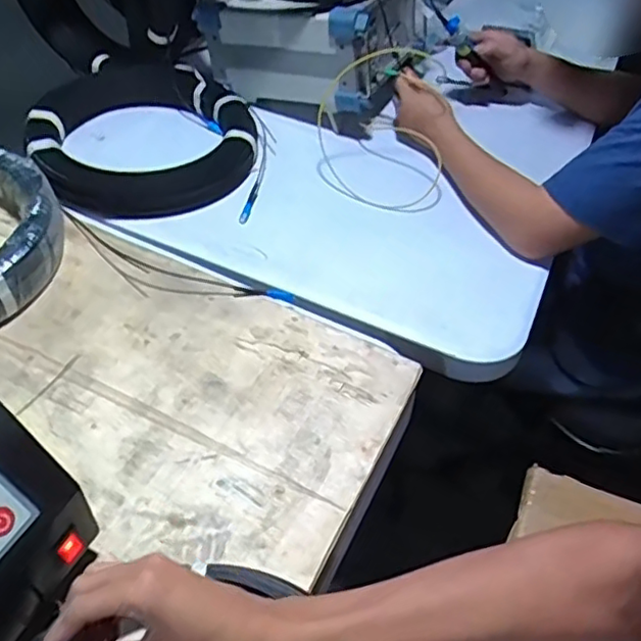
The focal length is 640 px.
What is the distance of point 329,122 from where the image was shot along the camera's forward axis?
3.481 ft

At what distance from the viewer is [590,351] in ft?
3.311

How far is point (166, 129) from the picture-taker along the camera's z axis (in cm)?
102.7

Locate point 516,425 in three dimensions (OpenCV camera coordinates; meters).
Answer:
(0.413, 0.220, 1.352)

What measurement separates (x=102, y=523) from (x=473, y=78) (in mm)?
934

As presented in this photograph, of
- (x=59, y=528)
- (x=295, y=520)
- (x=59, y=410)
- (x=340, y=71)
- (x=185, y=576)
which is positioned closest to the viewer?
(x=185, y=576)

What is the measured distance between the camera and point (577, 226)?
2.699 ft

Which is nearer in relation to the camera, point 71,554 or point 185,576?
point 185,576

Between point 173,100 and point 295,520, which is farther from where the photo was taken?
point 173,100

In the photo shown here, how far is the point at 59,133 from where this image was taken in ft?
3.167

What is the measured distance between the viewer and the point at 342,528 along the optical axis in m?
0.586

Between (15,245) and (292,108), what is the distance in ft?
1.752

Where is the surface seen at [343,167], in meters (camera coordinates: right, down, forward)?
(0.034, -0.228, 0.962)

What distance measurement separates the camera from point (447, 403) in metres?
1.384

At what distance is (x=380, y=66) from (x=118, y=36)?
54.7 cm

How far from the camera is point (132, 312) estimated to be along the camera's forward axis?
73.5 centimetres

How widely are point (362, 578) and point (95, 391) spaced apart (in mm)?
1004

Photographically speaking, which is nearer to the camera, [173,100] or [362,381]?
[362,381]

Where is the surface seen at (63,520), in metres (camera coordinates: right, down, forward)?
(-0.194, 0.151, 0.487)

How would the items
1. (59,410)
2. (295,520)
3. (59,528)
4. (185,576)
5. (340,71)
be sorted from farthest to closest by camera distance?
1. (340,71)
2. (59,410)
3. (295,520)
4. (59,528)
5. (185,576)

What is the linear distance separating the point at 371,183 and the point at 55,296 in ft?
1.579

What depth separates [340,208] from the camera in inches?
37.30

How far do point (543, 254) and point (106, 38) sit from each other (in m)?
0.904
